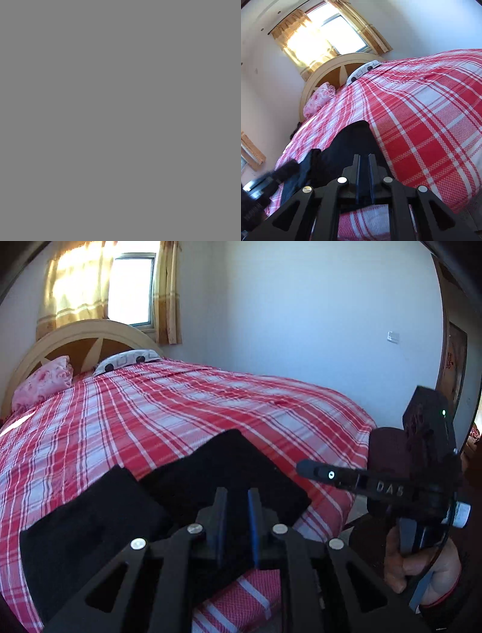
(1) what is distance of the bed at pixel (211, 410) to the camera
In centimetres, please.
Solution: Around 39.1 centimeters.
(2) Is the patterned pillow at pixel (126, 362) more distant from the camera than 55 centimeters? True or false?
Solution: True.
(3) Depth estimate for the spot at (168, 486), please. In centimetres, please.
Solution: Around 19.5 centimeters.
(4) Tell me the distance from the viewpoint to the spot at (303, 329). In centimetres, please.
Solution: Around 116.1 centimeters.
(5) Estimate how far the spot at (187, 378) lies from the spot at (303, 329) in the physical scene. In centimetres, please.
Solution: Around 105.4 centimeters.
(6) Along the viewing direction, how far away is the spot at (296, 325) (centimetres)?
Solution: Around 119.2 centimeters.
